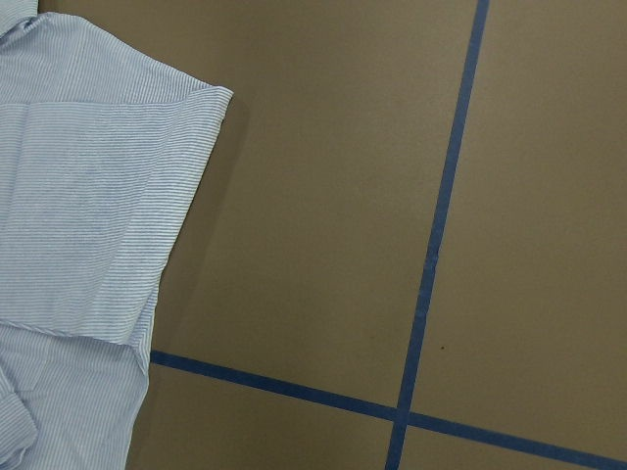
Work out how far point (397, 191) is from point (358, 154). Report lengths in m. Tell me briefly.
Close to 0.045 metres.

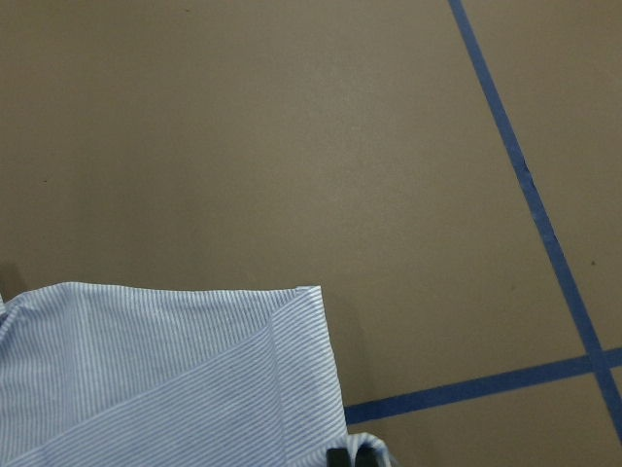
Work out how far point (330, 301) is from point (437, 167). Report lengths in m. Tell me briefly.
Close to 0.119 metres.

